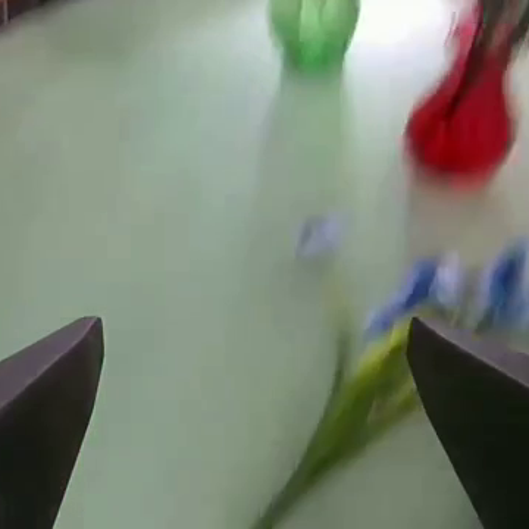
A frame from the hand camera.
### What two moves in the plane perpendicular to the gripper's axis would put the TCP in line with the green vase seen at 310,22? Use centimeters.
Move 5.5 centimeters to the right and 9.7 centimeters up.

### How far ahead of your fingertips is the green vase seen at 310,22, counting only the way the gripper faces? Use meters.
Around 0.303 meters to go.

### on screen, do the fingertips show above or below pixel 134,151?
The fingertips appear below pixel 134,151 in the 2D image.

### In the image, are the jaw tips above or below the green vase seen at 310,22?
The jaw tips appear below the green vase seen at 310,22 in the image.

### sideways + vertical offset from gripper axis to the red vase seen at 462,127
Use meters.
The alignment correction needed for the red vase seen at 462,127 in the gripper's frame is 0.133 meters to the right and 0.030 meters up.

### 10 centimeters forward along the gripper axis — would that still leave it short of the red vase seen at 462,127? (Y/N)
Y

